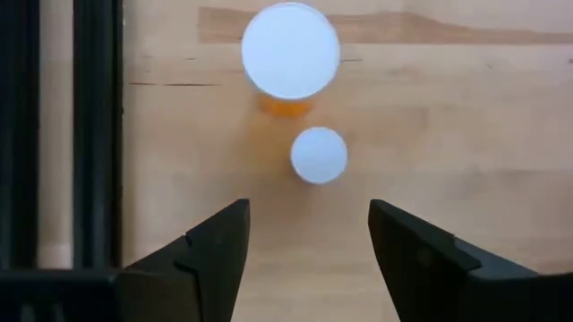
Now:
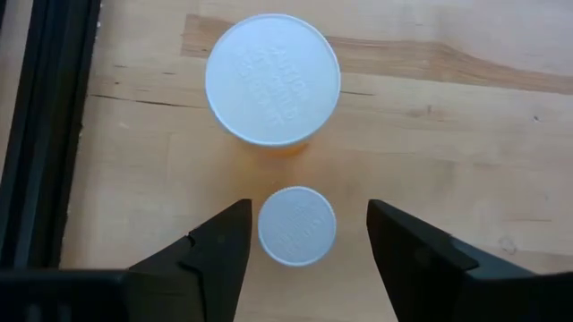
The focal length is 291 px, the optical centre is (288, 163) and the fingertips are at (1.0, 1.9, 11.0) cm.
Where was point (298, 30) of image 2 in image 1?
[308, 14]
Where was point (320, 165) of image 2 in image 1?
[324, 121]
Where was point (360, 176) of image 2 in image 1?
[356, 126]
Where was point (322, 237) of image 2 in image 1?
[338, 160]
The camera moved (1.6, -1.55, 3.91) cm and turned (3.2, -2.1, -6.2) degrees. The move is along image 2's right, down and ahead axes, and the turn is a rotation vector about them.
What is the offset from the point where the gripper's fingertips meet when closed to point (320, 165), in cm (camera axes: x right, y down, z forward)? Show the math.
Match in image 1: (324, 121)
Lens distortion: small
Without the rotation = (324, 121) rotated by (-3.2, 2.1, 6.2) degrees = (338, 142)
Parallax in y = 142 − 165 = -23 px
Pixels from centre = 142 − 163 = -21 px
Depth = (focal length × move down − pixels from centre × move ahead) / parallax = (291 × (-1.55) − (-21) × 3.91) / (-23) = (-451.05 − (-82.11)) / (-23) = -368.94 / (-23) = 16.0 cm
Right of the camera = (x − centre x) × depth / focal length = (320 − 288) × 16.0 / 291 = 1.8 cm
Down from the camera = (y − centre y) × depth / focal length = (165 − 163) × 16.0 / 291 = 0.1 cm
Offset = (right, down, depth) − fingertips = (1.8, 0.1, 16.0) − (1.0, 1.9, 11.0) = (0.8, -1.8, 5.0) cm
Would the fingertips close on that exact spot? no
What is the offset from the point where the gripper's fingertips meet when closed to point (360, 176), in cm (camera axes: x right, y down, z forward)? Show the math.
Match in image 1: (356, 126)
Lens distortion: small
Without the rotation = (356, 126) rotated by (-3.2, 2.1, 6.2) degrees = (370, 150)
Parallax in y = 150 − 176 = -26 px
Pixels from centre = 150 − 163 = -13 px
Depth = (focal length × move down − pixels from centre × move ahead) / parallax = (291 × (-1.55) − (-13) × 3.91) / (-26) = (-451.05 − (-50.83)) / (-26) = -400.22 / (-26) = 15.4 cm
Right of the camera = (x − centre x) × depth / focal length = (360 − 288) × 15.4 / 291 = 3.8 cm
Down from the camera = (y − centre y) × depth / focal length = (176 − 163) × 15.4 / 291 = 0.7 cm
Offset = (right, down, depth) − fingertips = (3.8, 0.7, 15.4) − (1.0, 1.9, 11.0) = (2.8, -1.2, 4.4) cm
Would the fingertips close on that exact spot? no
